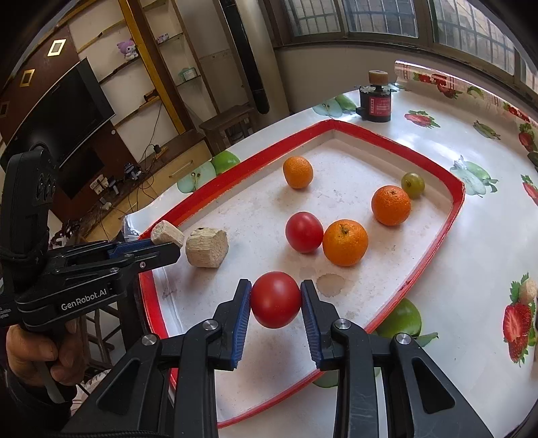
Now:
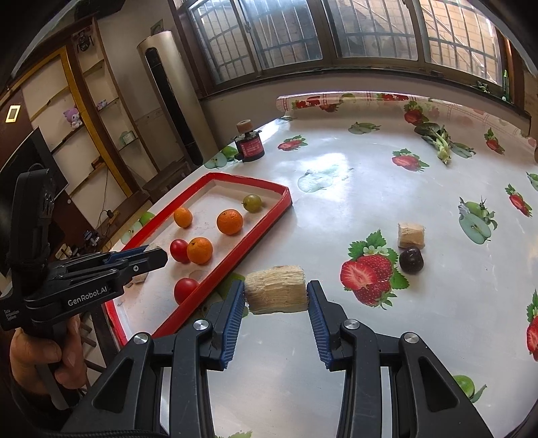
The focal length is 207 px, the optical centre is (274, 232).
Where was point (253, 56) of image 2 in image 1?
[341, 15]
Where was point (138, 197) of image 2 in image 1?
[192, 136]
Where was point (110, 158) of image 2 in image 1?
[166, 93]
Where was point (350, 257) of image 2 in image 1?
[511, 300]
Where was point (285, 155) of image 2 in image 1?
[419, 131]
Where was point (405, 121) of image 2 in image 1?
[519, 141]
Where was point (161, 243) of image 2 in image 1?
[249, 205]
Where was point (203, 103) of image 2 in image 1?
[278, 53]
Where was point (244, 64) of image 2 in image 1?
[327, 22]
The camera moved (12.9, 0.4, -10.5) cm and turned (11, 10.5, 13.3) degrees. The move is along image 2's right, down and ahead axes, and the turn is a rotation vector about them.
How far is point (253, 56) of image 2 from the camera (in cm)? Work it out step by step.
Match in image 1: (341, 15)
Lens distortion: too large to triangulate
Depth by eye ≈ 126.2 cm
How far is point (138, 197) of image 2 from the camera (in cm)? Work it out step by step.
Match in image 1: (192, 136)
Lens distortion: too large to triangulate
Depth by eye ≈ 165.4 cm
